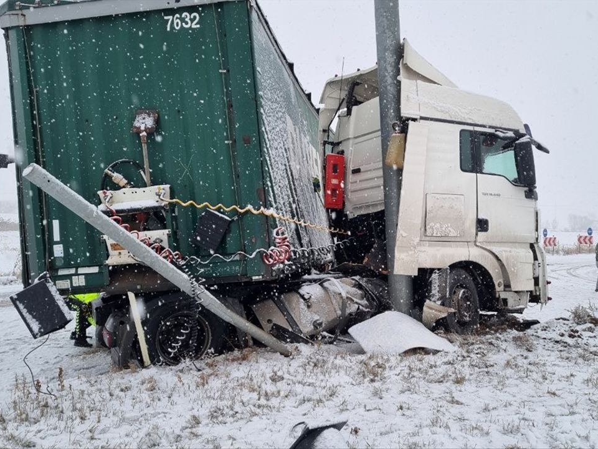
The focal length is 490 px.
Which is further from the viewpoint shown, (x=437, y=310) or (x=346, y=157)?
(x=346, y=157)

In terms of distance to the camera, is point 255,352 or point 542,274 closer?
point 255,352

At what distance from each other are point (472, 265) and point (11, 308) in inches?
382

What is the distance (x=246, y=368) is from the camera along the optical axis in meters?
4.45

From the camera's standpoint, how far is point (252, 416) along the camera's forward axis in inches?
129

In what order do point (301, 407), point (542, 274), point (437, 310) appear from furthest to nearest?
point (542, 274), point (437, 310), point (301, 407)

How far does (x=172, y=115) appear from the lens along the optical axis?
466 centimetres

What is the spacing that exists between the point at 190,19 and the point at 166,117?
94 centimetres

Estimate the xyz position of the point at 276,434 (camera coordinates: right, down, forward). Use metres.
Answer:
(-0.13, 1.28, 2.99)

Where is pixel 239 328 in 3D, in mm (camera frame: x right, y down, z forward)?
(-563, 988, 4678)

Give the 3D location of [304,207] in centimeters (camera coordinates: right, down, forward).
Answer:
(7, -22, 614)

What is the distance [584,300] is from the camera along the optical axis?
10567mm

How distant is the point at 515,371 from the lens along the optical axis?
167 inches

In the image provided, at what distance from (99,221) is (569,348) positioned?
5.03 metres

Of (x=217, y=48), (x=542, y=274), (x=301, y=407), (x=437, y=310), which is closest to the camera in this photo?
(x=301, y=407)

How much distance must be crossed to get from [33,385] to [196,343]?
4.84ft

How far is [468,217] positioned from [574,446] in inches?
142

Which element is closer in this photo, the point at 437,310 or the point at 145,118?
the point at 145,118

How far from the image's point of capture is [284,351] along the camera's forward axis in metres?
4.79

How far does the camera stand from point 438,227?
580cm

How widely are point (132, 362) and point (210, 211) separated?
165 centimetres

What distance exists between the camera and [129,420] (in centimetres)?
333

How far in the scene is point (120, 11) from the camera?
15.1 feet
